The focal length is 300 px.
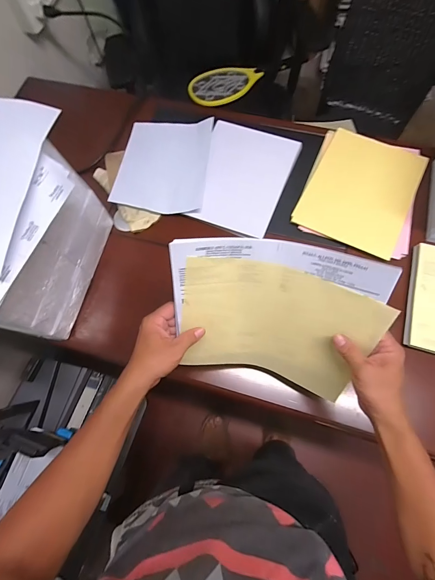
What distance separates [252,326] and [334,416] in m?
0.248

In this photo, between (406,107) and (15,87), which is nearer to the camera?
(15,87)

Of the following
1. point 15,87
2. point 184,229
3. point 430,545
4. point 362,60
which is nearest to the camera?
point 430,545

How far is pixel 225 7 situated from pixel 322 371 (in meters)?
1.444

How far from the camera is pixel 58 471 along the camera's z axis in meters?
0.334

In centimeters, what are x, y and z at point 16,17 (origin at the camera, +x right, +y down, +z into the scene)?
(-51.8, -70.3, 78.5)

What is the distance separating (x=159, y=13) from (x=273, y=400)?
1.434 m

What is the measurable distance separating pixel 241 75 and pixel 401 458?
140.5cm

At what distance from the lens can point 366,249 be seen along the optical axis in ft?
2.074

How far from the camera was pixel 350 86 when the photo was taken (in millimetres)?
1147

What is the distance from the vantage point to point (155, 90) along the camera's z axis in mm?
1340

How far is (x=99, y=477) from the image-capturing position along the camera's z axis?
0.358m

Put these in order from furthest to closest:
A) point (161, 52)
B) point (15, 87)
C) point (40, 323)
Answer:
point (161, 52) > point (15, 87) > point (40, 323)

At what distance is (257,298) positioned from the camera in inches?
17.64

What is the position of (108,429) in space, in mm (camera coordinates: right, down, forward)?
(-133, 170, 372)

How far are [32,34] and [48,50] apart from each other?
70 millimetres

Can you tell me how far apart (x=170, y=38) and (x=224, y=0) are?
24.6 centimetres

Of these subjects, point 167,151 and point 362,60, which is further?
point 362,60

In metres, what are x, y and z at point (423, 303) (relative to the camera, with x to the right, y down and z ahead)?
(0.391, 0.026, 0.577)

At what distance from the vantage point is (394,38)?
1.009m

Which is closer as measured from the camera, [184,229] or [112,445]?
[112,445]

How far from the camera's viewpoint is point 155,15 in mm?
1166

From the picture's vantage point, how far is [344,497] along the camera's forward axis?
44.11 inches
